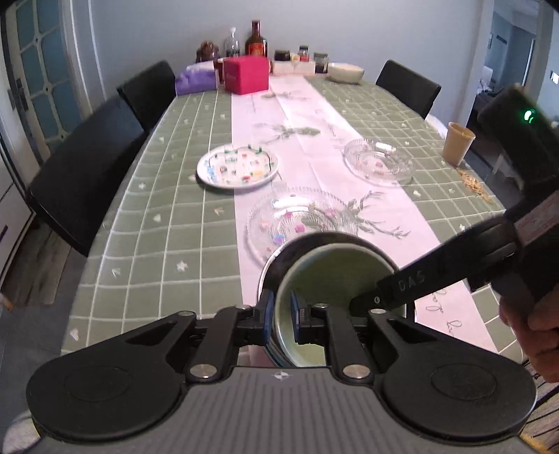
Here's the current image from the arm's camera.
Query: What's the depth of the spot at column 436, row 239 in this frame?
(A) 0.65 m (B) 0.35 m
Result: (B)
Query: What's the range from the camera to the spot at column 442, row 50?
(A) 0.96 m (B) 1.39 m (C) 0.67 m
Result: (A)
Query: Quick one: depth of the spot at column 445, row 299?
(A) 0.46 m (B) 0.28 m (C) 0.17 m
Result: (B)
